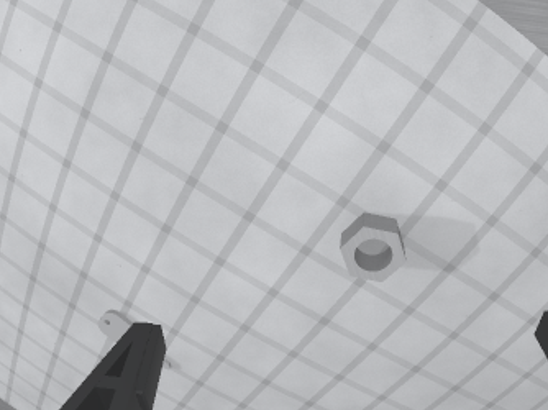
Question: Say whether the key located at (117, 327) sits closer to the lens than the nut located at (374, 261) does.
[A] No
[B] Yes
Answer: A

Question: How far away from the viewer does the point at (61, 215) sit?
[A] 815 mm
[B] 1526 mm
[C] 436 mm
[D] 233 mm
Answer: D

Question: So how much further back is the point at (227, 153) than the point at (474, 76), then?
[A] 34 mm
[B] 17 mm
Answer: A

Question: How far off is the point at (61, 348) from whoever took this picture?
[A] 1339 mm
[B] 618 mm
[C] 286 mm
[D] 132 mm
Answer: C

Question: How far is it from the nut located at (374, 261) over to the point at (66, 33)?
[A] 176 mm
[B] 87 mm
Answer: A

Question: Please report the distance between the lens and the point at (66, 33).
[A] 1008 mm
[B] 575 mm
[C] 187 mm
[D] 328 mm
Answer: C

